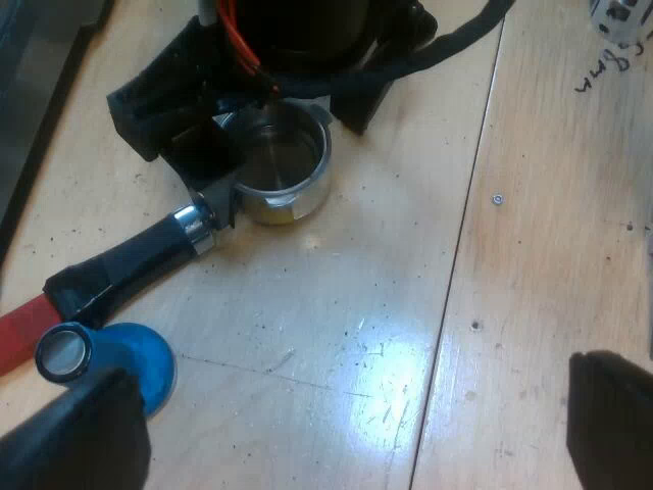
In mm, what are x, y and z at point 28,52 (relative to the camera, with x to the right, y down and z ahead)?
(-159, -108, 324)

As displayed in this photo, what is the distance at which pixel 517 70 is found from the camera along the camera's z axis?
0.360 m

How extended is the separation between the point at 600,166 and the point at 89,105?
0.962ft

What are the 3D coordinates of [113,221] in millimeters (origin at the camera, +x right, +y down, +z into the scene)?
(-122, -22, 344)

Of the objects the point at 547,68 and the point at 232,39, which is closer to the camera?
the point at 232,39

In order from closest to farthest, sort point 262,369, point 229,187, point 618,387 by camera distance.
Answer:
point 618,387 → point 229,187 → point 262,369

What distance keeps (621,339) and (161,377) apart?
227mm

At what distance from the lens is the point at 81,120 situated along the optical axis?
365 millimetres

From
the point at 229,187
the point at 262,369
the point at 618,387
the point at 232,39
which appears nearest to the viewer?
the point at 618,387

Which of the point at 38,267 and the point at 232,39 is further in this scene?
the point at 38,267

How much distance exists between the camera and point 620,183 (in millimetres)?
336

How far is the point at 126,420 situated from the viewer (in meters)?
0.111

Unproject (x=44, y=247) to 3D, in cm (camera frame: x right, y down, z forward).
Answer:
(-15.9, -0.7, 34.1)

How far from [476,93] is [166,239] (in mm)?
192

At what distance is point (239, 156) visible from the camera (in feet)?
0.840

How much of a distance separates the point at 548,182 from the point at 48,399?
11.19 inches

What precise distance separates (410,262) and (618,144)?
0.437ft

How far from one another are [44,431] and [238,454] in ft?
0.733

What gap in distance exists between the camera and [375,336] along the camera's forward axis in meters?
0.317

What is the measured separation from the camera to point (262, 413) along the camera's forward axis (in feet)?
1.011

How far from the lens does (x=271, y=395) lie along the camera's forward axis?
0.311m

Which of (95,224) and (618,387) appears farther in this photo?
(95,224)

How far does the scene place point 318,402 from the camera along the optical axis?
0.308 metres
